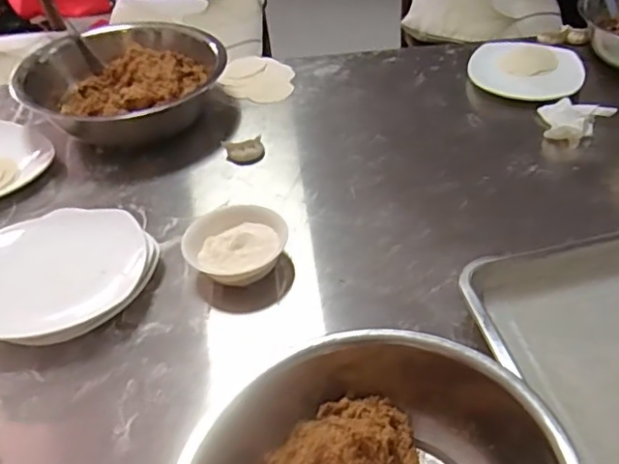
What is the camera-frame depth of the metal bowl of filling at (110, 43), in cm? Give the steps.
Edge pixels: (9, 83), (216, 83)
Real size parallel to the image plane ≈ 30.6 cm
Apparent size = 216 − 9 = 207 px
Focal length ≈ 590 px
Distance = focal length × real size ÷ apparent size = 590 × 30.6 ÷ 207 = 87.2 cm
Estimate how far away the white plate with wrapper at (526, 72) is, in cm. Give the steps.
Edge pixels: (467, 64), (585, 79)
Real size parallel to the image plane ≈ 19.7 cm
Apparent size = √((585 − 467)² + (79 − 64)²) = 119 px
Distance = focal length × real size ÷ apparent size = 590 × 19.7 ÷ 119 = 97.7 cm
